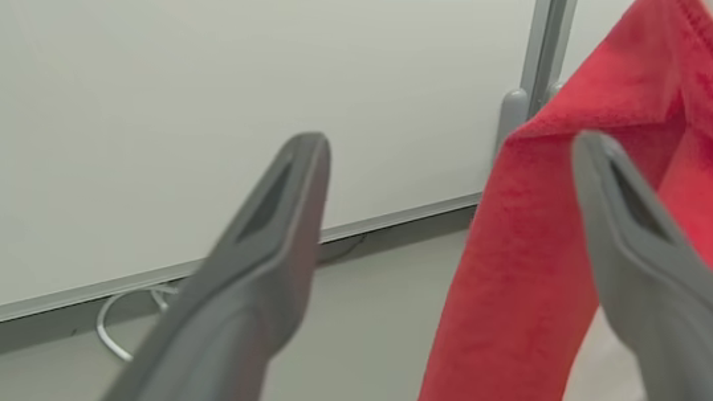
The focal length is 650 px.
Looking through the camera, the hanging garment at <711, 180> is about 155 millimeters away.
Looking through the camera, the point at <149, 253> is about 767 millimeters away.
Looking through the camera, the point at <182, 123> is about 693 millimeters away.
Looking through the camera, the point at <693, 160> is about 160 millimeters away.
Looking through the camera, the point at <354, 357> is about 784 millimeters away.
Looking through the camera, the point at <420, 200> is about 890 millimeters away.
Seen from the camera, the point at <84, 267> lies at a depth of 744 millimeters.
